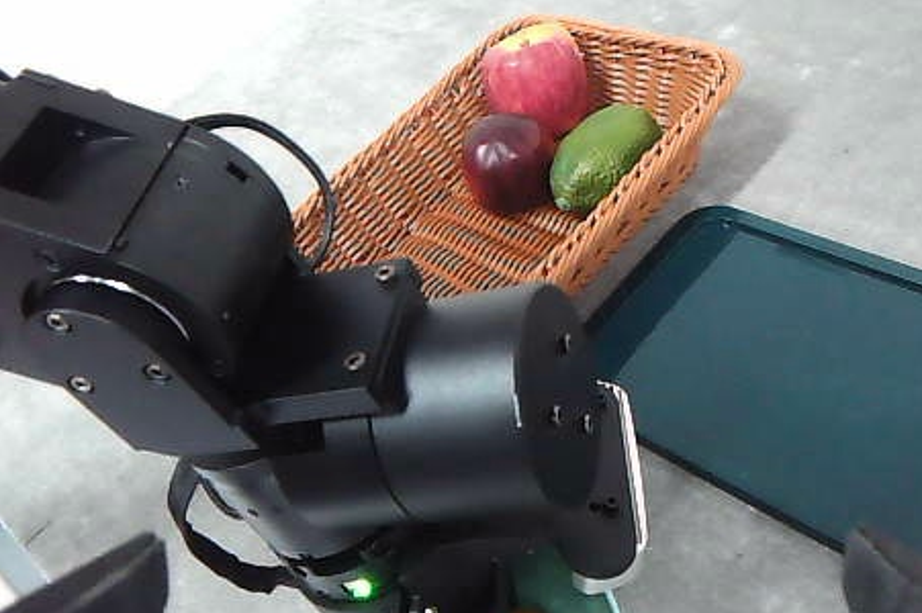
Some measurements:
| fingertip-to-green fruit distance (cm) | 44.6 |
